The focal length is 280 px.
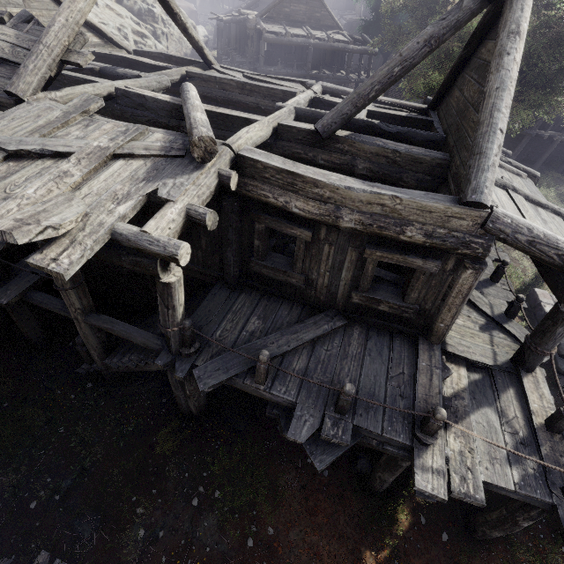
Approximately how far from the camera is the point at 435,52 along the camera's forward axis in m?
15.5

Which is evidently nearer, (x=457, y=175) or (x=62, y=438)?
(x=457, y=175)

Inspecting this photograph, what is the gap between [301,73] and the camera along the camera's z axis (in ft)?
86.8

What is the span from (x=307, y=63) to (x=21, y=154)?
2919 cm

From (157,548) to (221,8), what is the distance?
83519mm

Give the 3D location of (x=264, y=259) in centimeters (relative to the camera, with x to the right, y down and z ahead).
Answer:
(-40, -52, 650)

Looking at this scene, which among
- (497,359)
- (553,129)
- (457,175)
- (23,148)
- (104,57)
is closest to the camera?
(23,148)

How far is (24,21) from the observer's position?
7.06 m

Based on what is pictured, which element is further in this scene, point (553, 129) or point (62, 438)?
point (553, 129)

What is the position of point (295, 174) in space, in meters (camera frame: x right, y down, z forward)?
(0.24, -1.90, 5.01)

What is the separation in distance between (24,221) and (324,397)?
513 centimetres

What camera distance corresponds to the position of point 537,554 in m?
6.18

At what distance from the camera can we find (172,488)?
20.4ft

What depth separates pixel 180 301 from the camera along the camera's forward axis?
4836 millimetres

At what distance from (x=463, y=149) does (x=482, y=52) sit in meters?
3.16

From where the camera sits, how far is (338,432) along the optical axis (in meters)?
4.83

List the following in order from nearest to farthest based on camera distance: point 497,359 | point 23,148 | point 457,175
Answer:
point 23,148, point 457,175, point 497,359

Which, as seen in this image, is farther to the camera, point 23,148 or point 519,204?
point 519,204

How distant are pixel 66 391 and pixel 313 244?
24.0 ft

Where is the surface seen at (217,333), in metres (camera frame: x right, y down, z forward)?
(-1.37, 1.09, 5.97)

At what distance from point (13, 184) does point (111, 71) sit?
7.69m

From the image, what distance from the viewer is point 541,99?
15.6 metres

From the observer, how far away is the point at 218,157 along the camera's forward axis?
5004mm
